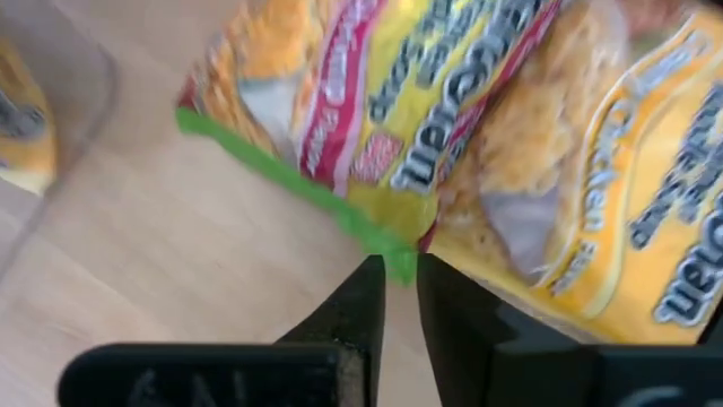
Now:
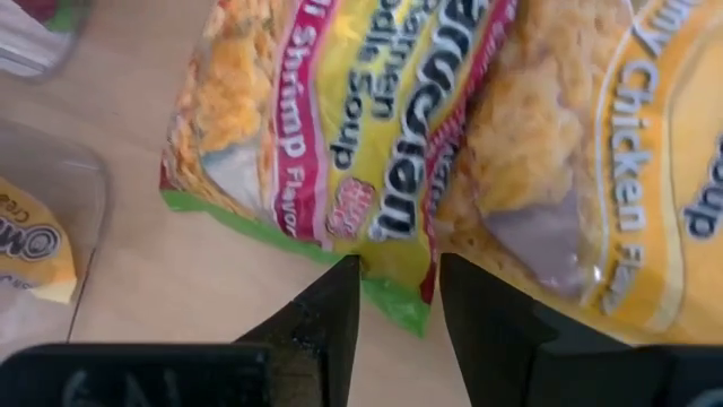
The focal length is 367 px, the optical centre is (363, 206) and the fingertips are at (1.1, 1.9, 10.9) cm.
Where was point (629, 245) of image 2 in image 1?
[587, 242]
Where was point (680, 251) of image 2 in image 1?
[621, 255]
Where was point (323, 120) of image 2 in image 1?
[368, 75]
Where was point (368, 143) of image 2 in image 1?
[406, 104]
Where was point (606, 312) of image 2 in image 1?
[555, 294]
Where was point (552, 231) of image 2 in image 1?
[532, 218]
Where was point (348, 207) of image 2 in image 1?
[375, 156]
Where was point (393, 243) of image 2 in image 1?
[410, 194]
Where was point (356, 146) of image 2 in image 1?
[393, 105]
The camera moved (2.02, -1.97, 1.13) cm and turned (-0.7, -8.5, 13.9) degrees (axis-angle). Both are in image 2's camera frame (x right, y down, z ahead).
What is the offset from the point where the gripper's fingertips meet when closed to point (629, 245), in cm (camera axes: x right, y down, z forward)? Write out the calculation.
Same point in image 1: (587, 242)
Lens distortion: small
Without the rotation = (587, 242) rotated by (0.7, 8.5, -13.9) degrees = (671, 173)
Parallax in y = 173 − 245 = -72 px
Pixels from centre = 173 − 206 = -33 px
Depth = (focal length × move down − pixels from centre × move ahead) ÷ parallax = (367 × (-1.97) − (-33) × 1.13) ÷ (-72) = (-722.99 − (-37.29)) ÷ (-72) = -685.7 ÷ (-72) = 9.5 cm
Right of the camera = (x − centre x) × depth ÷ focal length = (629 − 363) × 9.5 ÷ 367 = 6.9 cm
Down from the camera = (y − centre y) × depth ÷ focal length = (245 − 206) × 9.5 ÷ 367 = 1.0 cm
Offset = (right, down, depth) − fingertips = (6.9, 1.0, 9.5) − (1.1, 1.9, 10.9) = (5.8, -0.9, -1.4) cm
Would closing now pinch that exact spot? no
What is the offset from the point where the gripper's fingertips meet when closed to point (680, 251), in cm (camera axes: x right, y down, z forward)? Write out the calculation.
Same point in image 1: (621, 255)
Lens distortion: small
Without the rotation = (621, 255) rotated by (0.7, 8.5, -13.9) degrees = (716, 178)
Parallax in y = 178 − 251 = -73 px
Pixels from centre = 178 − 206 = -28 px
Depth = (focal length × move down − pixels from centre × move ahead) ÷ parallax = (367 × (-1.97) − (-28) × 1.13) ÷ (-73) = (-722.99 − (-31.64)) ÷ (-73) = -691.35 ÷ (-73) = 9.5 cm
Right of the camera = (x − centre x) × depth ÷ focal length = (680 − 363) × 9.5 ÷ 367 = 8.2 cm
Down from the camera = (y − centre y) × depth ÷ focal length = (251 − 206) × 9.5 ÷ 367 = 1.2 cm
Offset = (right, down, depth) − fingertips = (8.2, 1.2, 9.5) − (1.1, 1.9, 10.9) = (7.1, -0.7, -1.4) cm
Would closing now pinch that exact spot? no
